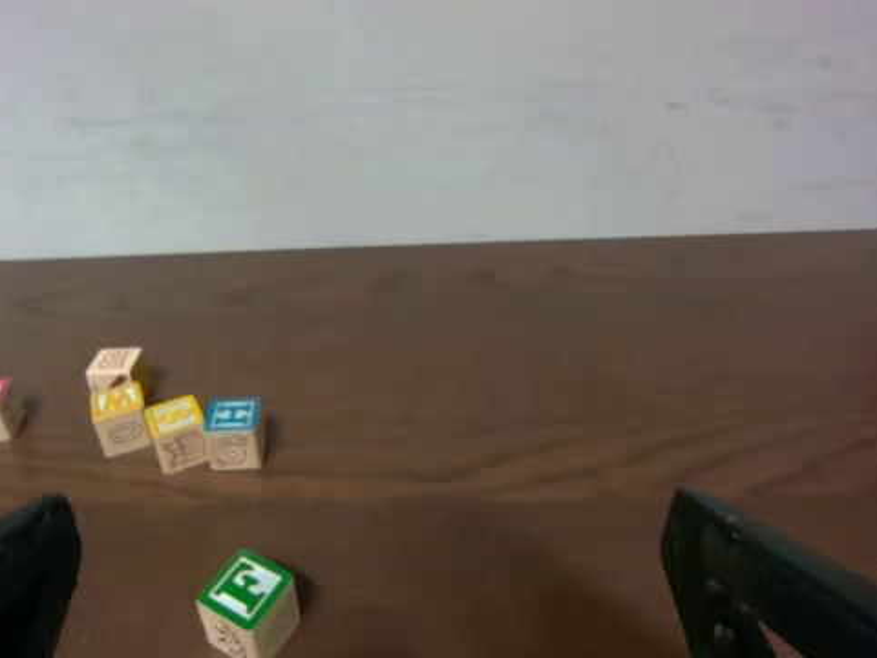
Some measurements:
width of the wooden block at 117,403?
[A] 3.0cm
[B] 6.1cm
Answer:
A
